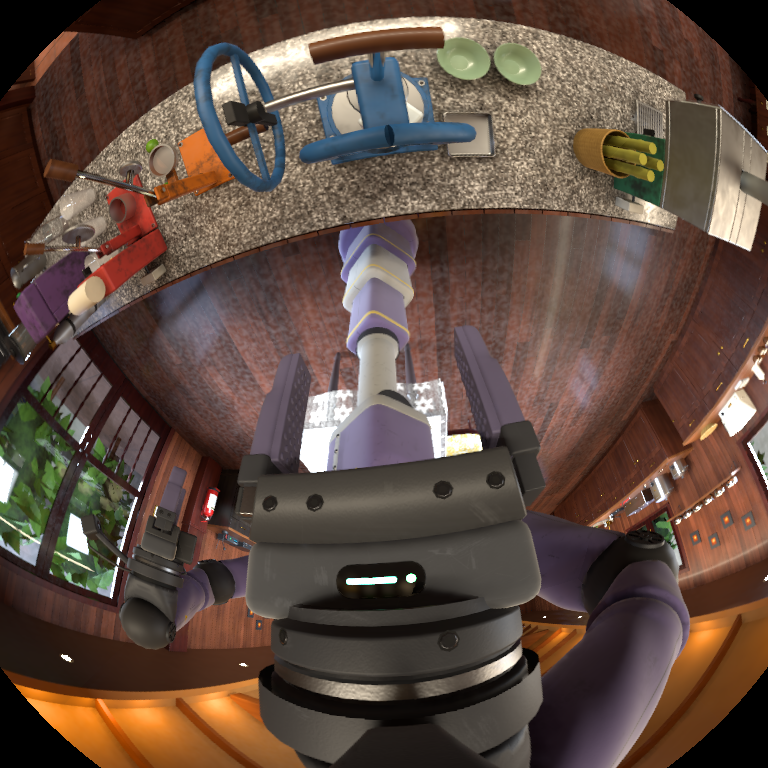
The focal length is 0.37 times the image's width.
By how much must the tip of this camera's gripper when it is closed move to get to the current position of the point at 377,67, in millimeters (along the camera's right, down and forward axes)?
(-3, -251, 5)

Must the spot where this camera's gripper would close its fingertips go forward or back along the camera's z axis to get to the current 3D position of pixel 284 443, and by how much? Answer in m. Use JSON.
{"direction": "back", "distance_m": 0.033}

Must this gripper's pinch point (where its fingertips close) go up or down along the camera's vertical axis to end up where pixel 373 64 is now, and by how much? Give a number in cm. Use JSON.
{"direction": "up", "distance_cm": 24.6}

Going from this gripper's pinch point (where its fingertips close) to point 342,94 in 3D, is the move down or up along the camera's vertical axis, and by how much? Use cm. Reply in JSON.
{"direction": "up", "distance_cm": 50.8}

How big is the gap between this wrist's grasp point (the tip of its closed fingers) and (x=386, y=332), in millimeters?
633

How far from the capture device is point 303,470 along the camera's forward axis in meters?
3.53

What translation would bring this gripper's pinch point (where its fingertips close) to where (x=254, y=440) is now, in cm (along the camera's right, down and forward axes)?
(-4.4, 3.5, -3.5)

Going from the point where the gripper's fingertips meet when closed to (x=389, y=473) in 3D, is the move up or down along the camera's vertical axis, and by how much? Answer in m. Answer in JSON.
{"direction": "down", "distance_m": 0.036}

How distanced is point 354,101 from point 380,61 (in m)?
0.16

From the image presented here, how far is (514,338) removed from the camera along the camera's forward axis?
6.749 feet

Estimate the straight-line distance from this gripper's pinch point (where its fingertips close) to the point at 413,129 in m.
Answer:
0.26

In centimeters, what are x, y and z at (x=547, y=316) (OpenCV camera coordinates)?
(124.0, -51.2, 189.9)

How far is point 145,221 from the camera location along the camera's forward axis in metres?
0.56

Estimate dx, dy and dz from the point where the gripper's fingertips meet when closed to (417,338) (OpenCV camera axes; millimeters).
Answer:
(246, -316, 1933)

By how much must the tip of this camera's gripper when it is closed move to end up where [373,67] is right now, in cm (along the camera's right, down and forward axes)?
(-0.6, -25.3, 0.6)

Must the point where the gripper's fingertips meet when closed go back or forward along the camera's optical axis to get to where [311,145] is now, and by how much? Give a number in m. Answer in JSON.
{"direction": "forward", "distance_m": 0.108}

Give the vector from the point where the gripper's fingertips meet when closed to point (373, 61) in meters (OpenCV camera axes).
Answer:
(-0.006, -0.238, -0.008)

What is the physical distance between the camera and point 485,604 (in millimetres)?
43
